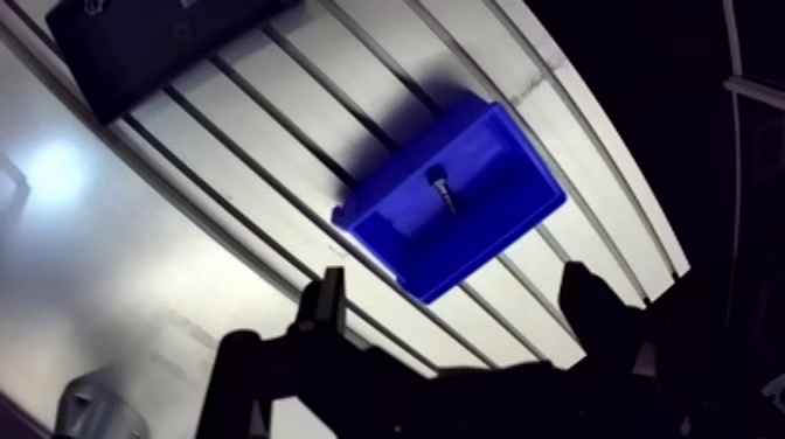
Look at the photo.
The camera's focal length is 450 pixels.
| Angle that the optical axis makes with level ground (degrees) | 64 deg |
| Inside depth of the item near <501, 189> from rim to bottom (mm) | 72 millimetres |
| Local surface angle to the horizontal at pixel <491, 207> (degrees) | 83 deg |
